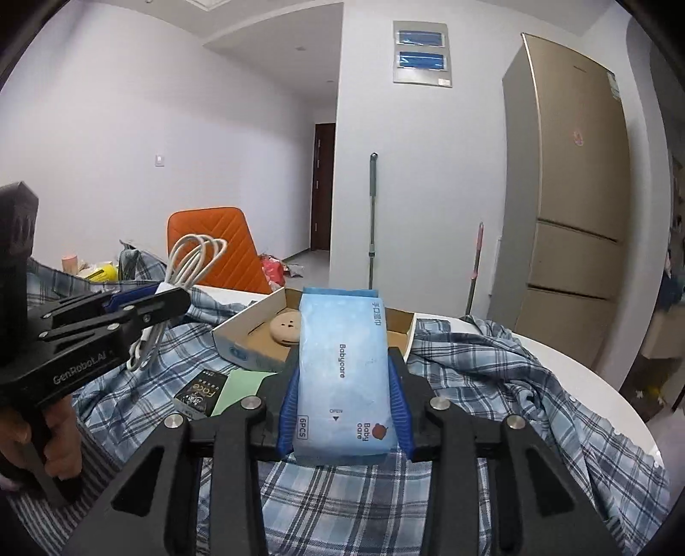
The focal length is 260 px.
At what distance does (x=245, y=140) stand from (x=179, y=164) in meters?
0.95

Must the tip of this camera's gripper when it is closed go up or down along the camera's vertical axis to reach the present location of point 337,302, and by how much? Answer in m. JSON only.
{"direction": "up", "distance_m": 0.029}

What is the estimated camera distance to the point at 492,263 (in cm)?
126.9

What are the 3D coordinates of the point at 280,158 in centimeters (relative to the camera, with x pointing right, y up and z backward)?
(-79.2, 165.2, -305.4)

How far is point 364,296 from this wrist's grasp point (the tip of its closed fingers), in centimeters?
3.3

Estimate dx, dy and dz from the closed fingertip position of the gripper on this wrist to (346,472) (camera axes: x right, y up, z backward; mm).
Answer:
(3, -124, -55)

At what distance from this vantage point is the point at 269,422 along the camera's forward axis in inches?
2.81

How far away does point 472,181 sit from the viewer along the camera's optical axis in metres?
1.18

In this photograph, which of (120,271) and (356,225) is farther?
(356,225)

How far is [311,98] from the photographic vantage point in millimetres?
3187

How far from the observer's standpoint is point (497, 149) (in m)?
1.07

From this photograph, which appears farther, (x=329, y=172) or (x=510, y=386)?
(x=329, y=172)

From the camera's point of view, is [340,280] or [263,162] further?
[263,162]

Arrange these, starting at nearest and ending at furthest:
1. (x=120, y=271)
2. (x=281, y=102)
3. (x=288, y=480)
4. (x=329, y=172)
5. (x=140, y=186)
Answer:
(x=288, y=480), (x=120, y=271), (x=140, y=186), (x=281, y=102), (x=329, y=172)

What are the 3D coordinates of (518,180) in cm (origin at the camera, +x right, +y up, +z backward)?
(79.3, 47.1, -91.2)

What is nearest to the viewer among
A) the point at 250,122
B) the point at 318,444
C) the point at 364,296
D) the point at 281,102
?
the point at 318,444

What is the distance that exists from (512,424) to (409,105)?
1.52 meters

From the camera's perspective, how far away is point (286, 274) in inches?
121.15

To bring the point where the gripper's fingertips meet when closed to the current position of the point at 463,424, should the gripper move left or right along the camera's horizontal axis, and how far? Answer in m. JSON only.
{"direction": "right", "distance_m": 0.036}

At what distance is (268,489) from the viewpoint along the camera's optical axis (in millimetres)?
160

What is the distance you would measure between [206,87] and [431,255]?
228.7 cm

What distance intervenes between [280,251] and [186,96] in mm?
2357

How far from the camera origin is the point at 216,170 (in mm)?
2040

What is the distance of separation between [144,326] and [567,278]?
1163 mm

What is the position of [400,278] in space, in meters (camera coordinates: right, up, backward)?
(0.333, 0.043, -1.453)

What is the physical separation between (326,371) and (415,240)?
53.46 inches

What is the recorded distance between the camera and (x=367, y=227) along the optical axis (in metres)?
1.43
